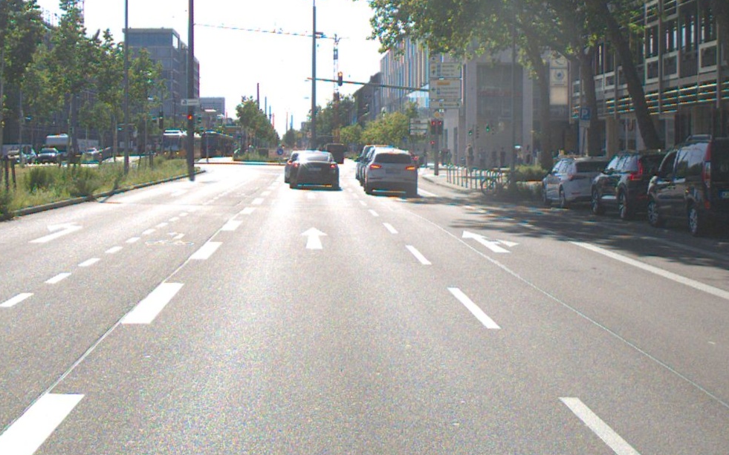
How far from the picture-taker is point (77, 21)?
38.9 metres

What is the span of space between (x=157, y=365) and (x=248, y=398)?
1228 mm

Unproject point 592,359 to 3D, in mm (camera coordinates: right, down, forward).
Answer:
(1663, 915, 8914)

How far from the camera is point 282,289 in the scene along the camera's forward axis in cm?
1258

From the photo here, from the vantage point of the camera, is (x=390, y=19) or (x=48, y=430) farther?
(x=390, y=19)

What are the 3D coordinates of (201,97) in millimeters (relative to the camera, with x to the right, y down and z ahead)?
(-10124, -7690, 73833)

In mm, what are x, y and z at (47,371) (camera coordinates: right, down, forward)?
(-2091, 904, 7927)

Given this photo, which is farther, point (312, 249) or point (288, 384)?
point (312, 249)

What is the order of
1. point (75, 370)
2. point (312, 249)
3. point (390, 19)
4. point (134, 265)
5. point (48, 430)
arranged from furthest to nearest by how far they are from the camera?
point (390, 19) → point (312, 249) → point (134, 265) → point (75, 370) → point (48, 430)

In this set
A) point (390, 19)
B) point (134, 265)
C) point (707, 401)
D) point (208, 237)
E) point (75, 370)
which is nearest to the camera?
point (707, 401)

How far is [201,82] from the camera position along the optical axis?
74101 mm

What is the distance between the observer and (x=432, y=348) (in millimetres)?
9114

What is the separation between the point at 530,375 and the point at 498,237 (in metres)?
12.7

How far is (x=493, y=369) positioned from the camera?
840cm

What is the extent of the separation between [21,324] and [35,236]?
363 inches

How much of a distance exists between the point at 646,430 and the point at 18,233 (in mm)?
14239

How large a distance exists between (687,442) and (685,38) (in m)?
50.0

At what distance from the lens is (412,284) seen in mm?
13464

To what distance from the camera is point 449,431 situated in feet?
21.5

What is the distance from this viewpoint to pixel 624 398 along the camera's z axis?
24.6 ft

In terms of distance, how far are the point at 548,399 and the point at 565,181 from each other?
28.5m

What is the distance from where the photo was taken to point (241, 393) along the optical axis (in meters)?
7.55

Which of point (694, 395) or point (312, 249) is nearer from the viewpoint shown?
point (694, 395)
